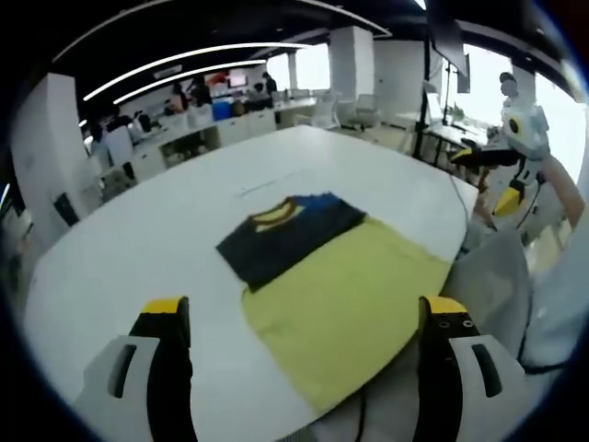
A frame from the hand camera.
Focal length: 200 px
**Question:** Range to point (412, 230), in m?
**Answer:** 0.420 meters

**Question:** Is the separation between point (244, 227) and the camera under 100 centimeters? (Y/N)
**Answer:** Y

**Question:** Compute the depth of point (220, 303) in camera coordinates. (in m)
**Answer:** 0.304 meters

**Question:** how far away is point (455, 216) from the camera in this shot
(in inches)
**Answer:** 17.4 inches

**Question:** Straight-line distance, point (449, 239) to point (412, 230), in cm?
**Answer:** 10.6 centimeters

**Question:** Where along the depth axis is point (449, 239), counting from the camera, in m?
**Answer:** 0.380 meters

